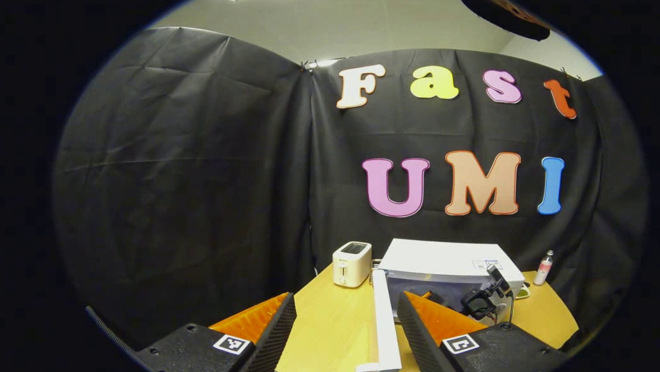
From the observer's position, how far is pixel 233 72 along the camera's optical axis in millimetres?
670

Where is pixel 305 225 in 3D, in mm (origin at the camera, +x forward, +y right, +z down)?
(1005, -126, 228)

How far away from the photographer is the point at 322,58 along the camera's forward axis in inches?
45.72

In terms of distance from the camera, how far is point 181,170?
525 mm

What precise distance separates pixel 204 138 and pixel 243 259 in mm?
528

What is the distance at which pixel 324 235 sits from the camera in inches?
39.51

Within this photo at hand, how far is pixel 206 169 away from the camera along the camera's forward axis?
605 mm

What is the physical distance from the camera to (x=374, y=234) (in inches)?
35.70

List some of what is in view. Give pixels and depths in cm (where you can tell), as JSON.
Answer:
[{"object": "microwave door", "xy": [384, 328], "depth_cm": 23.7}, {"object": "small cream toaster", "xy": [351, 263], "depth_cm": 67.7}, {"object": "little bottle", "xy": [543, 268]}]

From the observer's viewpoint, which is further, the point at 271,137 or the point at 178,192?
the point at 271,137

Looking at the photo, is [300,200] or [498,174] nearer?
[498,174]

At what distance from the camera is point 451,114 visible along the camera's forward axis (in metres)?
0.73

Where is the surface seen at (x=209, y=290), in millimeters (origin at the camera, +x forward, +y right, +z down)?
(536, -447, 401)

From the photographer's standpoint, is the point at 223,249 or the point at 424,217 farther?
the point at 424,217

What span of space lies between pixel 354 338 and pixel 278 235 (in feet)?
1.96

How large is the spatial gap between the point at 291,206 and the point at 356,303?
561 mm

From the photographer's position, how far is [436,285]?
0.40 metres

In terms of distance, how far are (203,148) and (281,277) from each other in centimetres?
71.1
